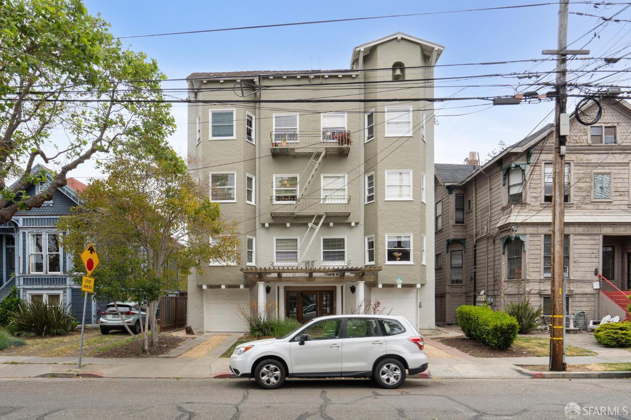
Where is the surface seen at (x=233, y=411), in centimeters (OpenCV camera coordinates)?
(-145, 356, 890)

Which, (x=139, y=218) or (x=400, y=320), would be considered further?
(x=139, y=218)

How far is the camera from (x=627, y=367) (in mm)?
13289

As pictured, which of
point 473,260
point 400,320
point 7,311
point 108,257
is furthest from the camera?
point 473,260

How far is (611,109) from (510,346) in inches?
562

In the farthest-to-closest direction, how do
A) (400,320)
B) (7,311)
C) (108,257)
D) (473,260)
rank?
(473,260), (7,311), (108,257), (400,320)

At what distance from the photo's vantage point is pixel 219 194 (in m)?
22.5

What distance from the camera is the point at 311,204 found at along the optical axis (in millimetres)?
23219

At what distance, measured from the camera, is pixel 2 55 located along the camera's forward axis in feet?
42.5

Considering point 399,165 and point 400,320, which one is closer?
point 400,320

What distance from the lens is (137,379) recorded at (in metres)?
12.7

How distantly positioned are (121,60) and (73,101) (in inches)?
92.9

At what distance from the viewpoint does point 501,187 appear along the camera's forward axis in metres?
25.4

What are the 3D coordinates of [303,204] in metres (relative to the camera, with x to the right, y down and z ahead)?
(-0.53, -0.23, 23.27)

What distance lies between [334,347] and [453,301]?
2162 centimetres

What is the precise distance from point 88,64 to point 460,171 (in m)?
25.4

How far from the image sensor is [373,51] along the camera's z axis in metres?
23.6

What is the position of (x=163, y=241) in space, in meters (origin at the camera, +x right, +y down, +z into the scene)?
(-5.10, 1.04, 16.83)

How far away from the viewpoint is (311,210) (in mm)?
23156

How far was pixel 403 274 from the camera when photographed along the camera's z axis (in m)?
22.5

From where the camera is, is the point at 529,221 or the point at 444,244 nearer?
the point at 529,221

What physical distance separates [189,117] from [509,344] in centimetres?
1764

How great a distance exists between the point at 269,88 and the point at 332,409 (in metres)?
17.5
